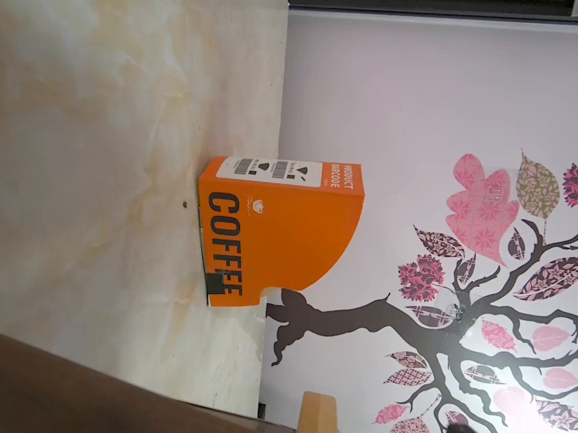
### Could you tell me the width of the orange filter pack?
0.114 m

### What's the camera depth reading for the orange filter pack?
0.240 m

